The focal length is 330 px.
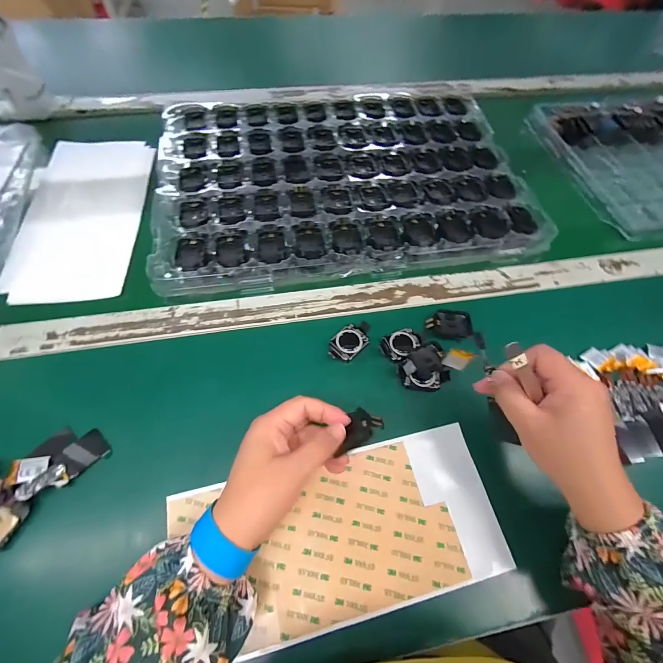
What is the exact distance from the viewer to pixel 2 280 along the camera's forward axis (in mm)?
398

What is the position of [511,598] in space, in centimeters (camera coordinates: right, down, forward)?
(17.2, 25.6, 31.8)

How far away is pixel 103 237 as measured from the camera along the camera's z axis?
1.556 feet

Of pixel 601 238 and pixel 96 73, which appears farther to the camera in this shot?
pixel 96 73

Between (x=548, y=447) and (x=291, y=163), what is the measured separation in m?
0.45

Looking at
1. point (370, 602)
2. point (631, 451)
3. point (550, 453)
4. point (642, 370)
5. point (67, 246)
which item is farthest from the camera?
point (67, 246)

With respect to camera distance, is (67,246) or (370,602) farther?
(67,246)

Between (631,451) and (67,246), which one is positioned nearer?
(631,451)

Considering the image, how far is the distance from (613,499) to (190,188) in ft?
1.71

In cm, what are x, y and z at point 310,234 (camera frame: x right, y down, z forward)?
(-2.6, -11.9, 40.9)

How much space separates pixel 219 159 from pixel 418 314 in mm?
351

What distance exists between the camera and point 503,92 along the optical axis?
2.058ft

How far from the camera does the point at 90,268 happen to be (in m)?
0.45

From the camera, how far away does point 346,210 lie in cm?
43.0

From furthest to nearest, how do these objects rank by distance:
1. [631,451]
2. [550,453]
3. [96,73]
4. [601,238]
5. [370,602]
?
[96,73] > [601,238] > [631,451] > [370,602] > [550,453]

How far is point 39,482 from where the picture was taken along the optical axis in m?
0.28

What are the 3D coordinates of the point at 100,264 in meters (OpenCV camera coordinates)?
(-0.322, -0.094, 0.463)

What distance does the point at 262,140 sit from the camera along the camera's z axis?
49.3cm

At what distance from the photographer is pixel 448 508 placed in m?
0.30

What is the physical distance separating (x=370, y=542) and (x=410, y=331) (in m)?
0.21

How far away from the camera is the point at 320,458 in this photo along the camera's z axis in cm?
24.2

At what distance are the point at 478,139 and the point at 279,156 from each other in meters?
0.30

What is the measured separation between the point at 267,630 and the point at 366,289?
1.094 feet
